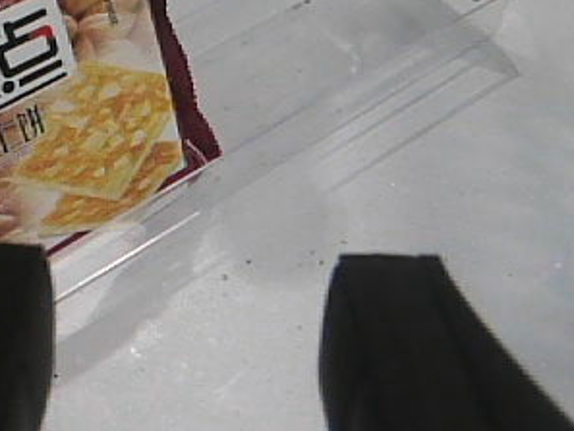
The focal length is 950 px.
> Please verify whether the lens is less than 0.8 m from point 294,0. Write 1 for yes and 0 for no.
1
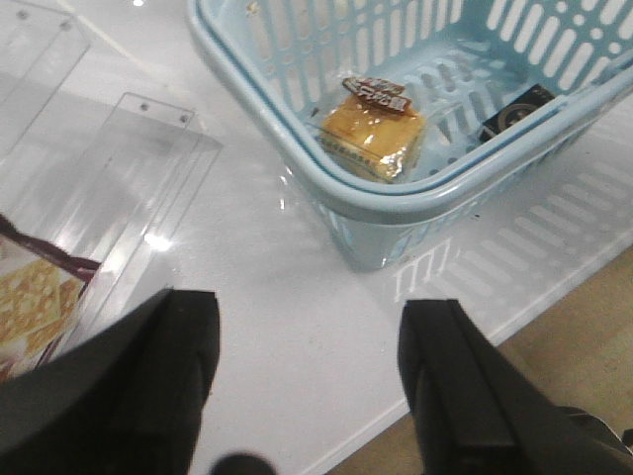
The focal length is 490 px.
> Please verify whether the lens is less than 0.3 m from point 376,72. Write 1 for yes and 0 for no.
0
